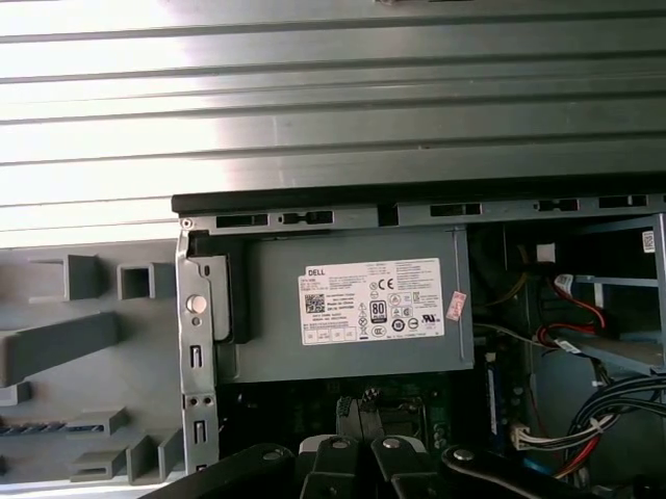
Operator: Is the spot at pixel x=57, y=20 or the holder at x=62, y=333 the nearer one?
Robot: holder at x=62, y=333
Operator: Give the 3D distance separating the ram at x=42, y=428 and the holder at x=62, y=333. I need it in inches. Just the number.
Robot: 5.1
Operator: Depth order question: does the spot at pixel x=654, y=371 come after the ram at x=42, y=428 going away from the camera? Write 1 for yes and 0 for no.
Robot: 0
Operator: Is the spot at pixel x=461, y=340 farther from the camera than the spot at pixel x=390, y=57? Write 1 for yes and 0 for no.
Robot: 0
Operator: Which would the camera see as farther away: the spot at pixel x=336, y=350 or the spot at pixel x=95, y=363?
Robot: spot at pixel x=95, y=363
Operator: Guess how far the spot at pixel x=125, y=161 is from the lens. I need it in inches. Just the number.
Robot: 15.0
Operator: Any idea how far the spot at pixel x=654, y=371 is from the spot at pixel x=390, y=57, in inches? Just the number.
Robot: 12.7
Operator: What is the true 3D distance from the spot at pixel x=95, y=363 to the spot at pixel x=57, y=20, in inches? Just the number.
Robot: 12.7
